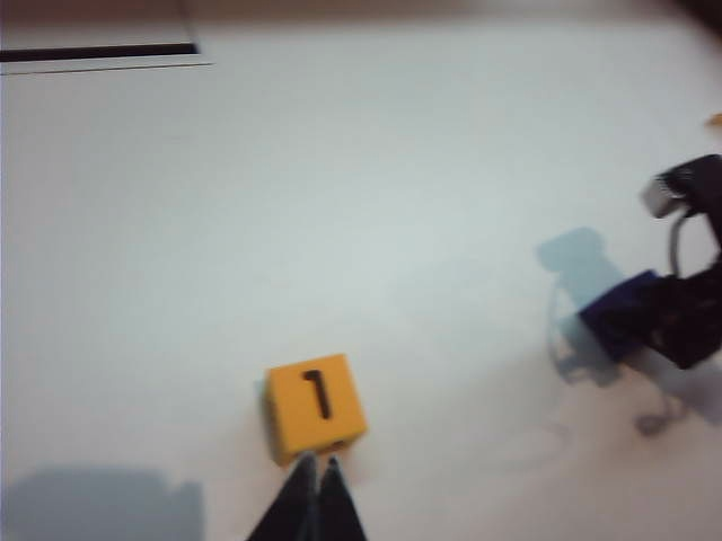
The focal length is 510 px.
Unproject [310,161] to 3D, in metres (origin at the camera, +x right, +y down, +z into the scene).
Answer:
(-0.056, -0.102, 0.475)

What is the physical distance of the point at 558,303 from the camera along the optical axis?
0.466 metres

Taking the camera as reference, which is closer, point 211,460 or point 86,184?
point 211,460

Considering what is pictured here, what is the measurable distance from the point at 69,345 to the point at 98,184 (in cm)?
13.5

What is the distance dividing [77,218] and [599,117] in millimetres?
571

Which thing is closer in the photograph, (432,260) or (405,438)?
(405,438)

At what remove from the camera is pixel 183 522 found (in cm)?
31.1

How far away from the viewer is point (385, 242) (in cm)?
45.2

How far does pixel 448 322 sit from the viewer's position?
16.81 inches

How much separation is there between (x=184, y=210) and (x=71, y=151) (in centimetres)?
10.2

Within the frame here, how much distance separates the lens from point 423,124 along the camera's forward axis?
54.0 cm

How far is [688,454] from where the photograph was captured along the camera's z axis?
0.422m

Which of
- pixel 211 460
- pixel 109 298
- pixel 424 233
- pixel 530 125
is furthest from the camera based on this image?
pixel 530 125

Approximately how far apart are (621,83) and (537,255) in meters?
0.342

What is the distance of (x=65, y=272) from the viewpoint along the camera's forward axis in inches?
14.47

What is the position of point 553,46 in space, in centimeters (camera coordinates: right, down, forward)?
(24.0, -29.7, 67.8)

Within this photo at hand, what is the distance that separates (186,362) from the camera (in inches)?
14.09
